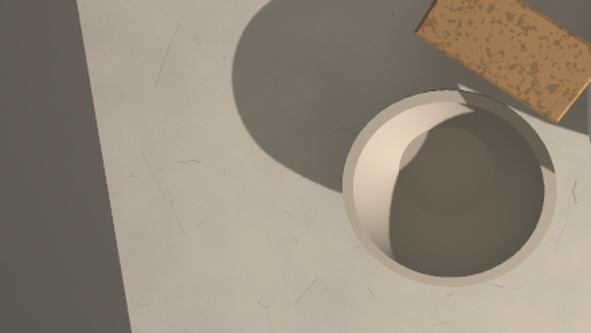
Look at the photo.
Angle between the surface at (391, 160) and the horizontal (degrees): 41
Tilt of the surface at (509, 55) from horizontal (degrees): 0
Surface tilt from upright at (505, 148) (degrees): 44
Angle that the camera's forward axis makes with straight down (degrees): 25
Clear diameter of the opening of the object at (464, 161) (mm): 75
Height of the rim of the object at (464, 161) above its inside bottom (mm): 26
